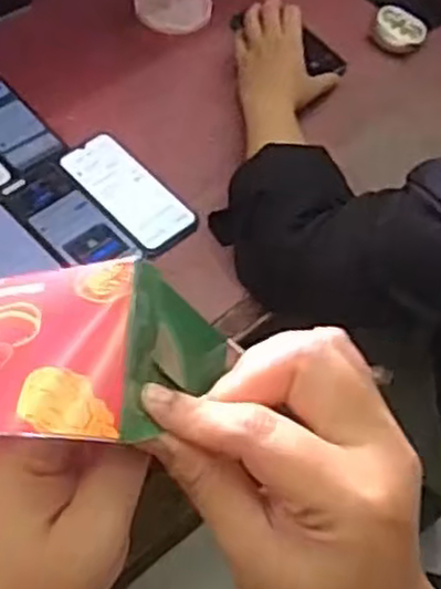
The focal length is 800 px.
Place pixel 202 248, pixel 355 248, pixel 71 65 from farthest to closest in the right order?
1. pixel 71 65
2. pixel 202 248
3. pixel 355 248

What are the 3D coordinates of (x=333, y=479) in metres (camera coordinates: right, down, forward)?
(0.034, 0.056, 0.240)

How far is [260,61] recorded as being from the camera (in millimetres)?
981

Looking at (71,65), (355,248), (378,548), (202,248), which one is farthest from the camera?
(71,65)

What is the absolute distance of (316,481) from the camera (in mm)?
239

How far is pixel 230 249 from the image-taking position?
0.885 meters

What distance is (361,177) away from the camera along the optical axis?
0.949 metres

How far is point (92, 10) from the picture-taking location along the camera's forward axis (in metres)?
1.069

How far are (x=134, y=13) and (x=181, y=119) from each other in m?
0.198

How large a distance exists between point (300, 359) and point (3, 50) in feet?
2.806

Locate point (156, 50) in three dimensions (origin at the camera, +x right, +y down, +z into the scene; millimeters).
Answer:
(-83, -309, 1038)

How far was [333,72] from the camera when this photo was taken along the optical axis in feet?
3.377

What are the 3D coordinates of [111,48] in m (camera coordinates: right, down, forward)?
(-0.140, -0.311, 1.030)

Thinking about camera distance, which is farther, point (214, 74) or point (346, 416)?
point (214, 74)

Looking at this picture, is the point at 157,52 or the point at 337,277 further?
the point at 157,52

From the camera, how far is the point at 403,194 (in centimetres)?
77.2

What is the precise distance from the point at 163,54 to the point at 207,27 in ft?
0.267

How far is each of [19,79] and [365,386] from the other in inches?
32.10

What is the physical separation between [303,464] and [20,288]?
4.37 inches

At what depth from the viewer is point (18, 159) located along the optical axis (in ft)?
2.943

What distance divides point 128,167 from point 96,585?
27.77 inches

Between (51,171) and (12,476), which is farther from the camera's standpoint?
(51,171)

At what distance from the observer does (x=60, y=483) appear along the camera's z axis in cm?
26.9
